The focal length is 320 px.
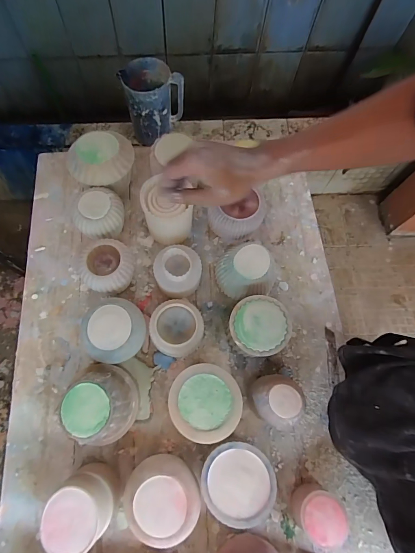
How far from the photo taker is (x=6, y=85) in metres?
1.350

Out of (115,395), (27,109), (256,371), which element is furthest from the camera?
(27,109)

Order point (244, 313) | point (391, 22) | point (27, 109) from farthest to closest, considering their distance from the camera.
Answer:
point (27, 109) → point (391, 22) → point (244, 313)

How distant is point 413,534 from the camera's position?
399 millimetres

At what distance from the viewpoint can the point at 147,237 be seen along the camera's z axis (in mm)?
634

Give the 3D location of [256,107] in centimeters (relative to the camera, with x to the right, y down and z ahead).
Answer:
(24.0, -86.5, 162.8)

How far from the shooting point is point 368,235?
1.516 meters

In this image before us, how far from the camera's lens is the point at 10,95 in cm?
138.6

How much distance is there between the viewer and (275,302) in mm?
514

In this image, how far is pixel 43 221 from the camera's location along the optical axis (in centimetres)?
62.8

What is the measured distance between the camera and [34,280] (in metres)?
0.585

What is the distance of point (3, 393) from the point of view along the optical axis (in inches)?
35.31

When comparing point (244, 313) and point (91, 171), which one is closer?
point (244, 313)

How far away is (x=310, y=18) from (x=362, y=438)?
1.495 m

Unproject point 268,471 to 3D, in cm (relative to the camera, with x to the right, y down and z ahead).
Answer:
(8.0, 26.6, 44.7)

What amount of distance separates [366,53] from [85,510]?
5.965 ft

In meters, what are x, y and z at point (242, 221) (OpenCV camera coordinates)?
(0.058, -0.099, 0.570)

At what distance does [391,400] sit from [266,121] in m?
1.122

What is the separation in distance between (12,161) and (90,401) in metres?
1.190

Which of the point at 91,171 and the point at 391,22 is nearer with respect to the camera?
the point at 91,171

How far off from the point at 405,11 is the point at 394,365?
153.1 cm

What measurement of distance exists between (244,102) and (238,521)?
1.683 meters

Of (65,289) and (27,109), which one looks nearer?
(65,289)
